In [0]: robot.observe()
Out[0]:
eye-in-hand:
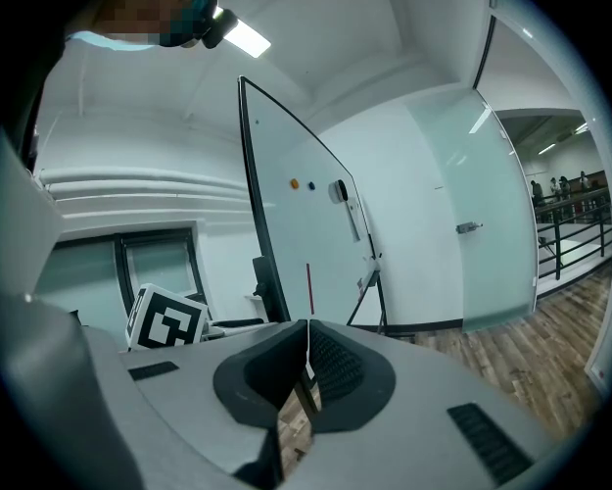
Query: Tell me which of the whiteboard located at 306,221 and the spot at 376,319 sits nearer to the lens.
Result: whiteboard located at 306,221
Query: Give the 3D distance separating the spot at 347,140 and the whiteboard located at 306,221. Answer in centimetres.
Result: 161.7
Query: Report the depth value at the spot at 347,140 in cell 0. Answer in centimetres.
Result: 145.9
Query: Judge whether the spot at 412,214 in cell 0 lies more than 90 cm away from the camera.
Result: Yes.
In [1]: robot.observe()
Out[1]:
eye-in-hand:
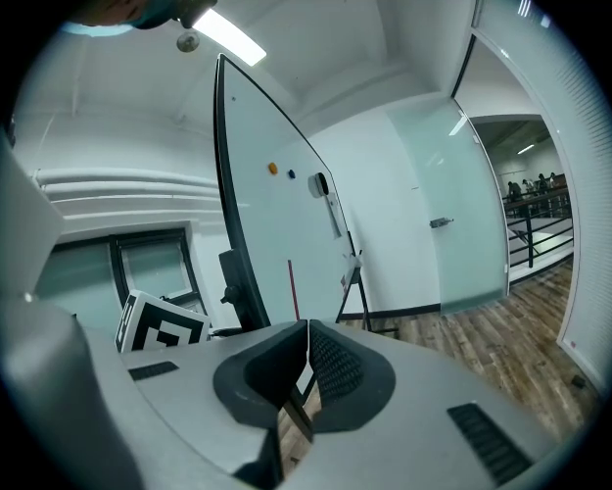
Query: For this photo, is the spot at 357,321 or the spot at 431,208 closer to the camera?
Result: spot at 431,208
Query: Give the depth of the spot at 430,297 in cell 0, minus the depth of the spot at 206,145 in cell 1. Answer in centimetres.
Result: -65.1
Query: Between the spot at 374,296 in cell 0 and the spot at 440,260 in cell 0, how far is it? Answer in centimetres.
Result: 76.4
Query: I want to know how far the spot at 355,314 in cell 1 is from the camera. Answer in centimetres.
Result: 179.4
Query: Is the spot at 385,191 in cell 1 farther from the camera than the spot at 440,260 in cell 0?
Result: Yes.
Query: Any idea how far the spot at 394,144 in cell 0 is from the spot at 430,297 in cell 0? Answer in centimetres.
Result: 156.2
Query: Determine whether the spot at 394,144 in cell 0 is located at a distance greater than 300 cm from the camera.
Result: No.
